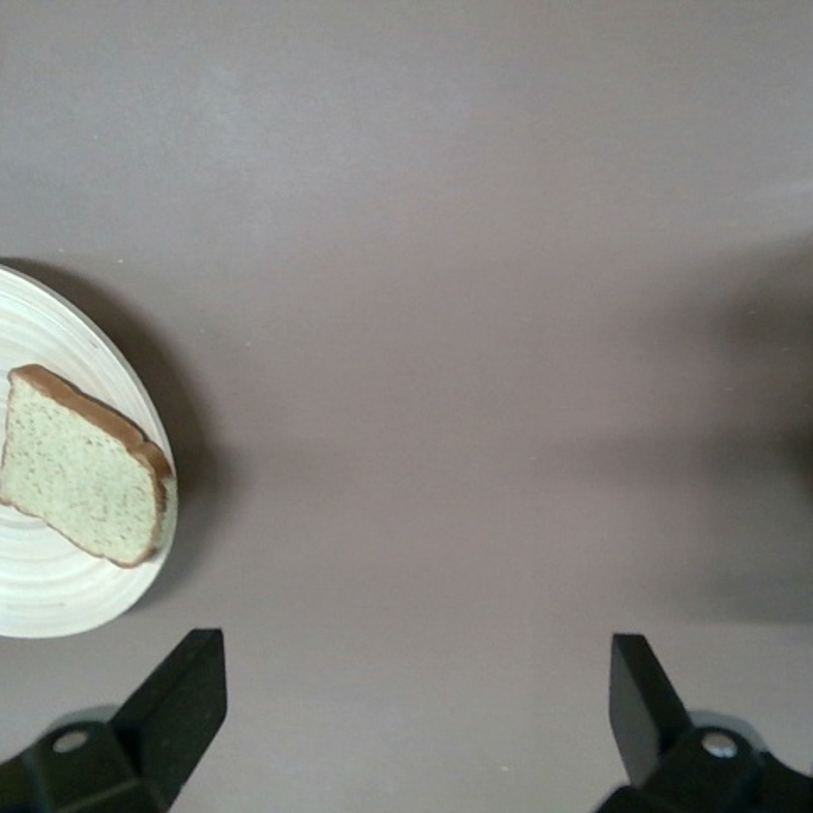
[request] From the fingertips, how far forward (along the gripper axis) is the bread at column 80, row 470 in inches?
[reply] about 11.6 in
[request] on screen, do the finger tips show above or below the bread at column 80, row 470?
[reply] below
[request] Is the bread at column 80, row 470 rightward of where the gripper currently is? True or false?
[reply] false
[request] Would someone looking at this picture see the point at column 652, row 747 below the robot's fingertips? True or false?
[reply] true
